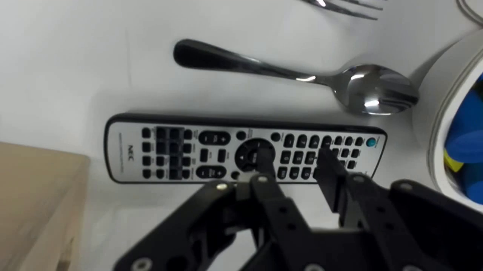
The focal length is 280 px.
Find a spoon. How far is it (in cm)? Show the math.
Position in the image: (371, 90)
Endpoints: (177, 63), (419, 96)
Size in pixels = sqrt((419 - 177)^2 + (96 - 63)^2) = 244 px
Actual size ≈ 18.1 cm
Distance from the camera = focal length * actual size / size in pixels = 280 * 18.1 / 244 = 20.8 cm
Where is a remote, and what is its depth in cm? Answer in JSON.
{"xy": [230, 150], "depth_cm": 19.8}
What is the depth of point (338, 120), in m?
0.23
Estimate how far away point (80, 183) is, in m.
0.19
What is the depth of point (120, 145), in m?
0.18
